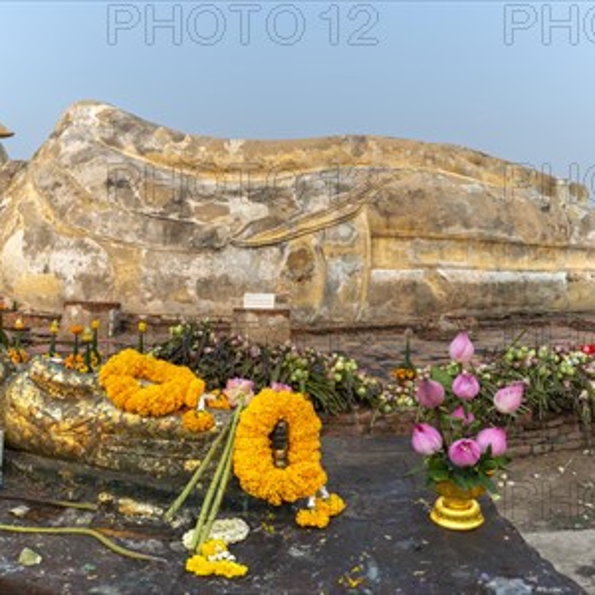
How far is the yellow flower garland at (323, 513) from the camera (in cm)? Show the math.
Edge pixels: (300, 527), (340, 496)
True span ≈ 18.2 cm
Apparent span = √((340 − 300)² + (527 − 496)²) = 51 px
Focal length ≈ 650 px
Distance = focal length × true span / apparent span = 650 × 18.2 / 51 = 232.0 cm
